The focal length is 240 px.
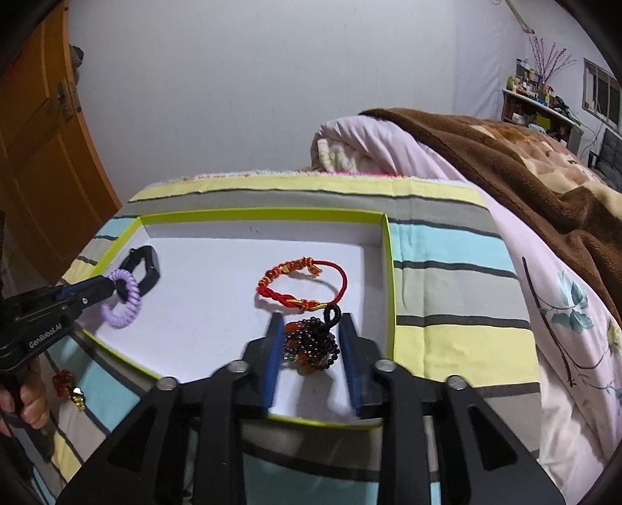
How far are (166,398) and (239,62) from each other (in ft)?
4.023

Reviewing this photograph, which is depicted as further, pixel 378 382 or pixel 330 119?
pixel 330 119

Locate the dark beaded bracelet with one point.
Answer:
[311,345]

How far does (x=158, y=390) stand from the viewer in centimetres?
5.8

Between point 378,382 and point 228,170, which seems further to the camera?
point 228,170

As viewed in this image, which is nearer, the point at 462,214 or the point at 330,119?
the point at 462,214

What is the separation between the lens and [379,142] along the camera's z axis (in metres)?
0.418

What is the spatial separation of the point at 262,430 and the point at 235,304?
0.311ft

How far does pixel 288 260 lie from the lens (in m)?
0.199

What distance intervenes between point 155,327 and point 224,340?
0.221 feet

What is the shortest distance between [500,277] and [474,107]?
188.1 centimetres

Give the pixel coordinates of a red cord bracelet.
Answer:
(306, 287)

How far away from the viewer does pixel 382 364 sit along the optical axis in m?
0.076

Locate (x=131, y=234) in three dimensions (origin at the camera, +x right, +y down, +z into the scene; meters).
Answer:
(-0.211, -0.032, 0.227)

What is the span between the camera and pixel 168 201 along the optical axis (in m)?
0.319

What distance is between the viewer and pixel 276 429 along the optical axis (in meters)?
0.110

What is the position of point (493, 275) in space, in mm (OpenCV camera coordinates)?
(156, 12, 158)

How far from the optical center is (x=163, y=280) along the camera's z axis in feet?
0.654

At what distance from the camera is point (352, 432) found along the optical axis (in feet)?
0.343
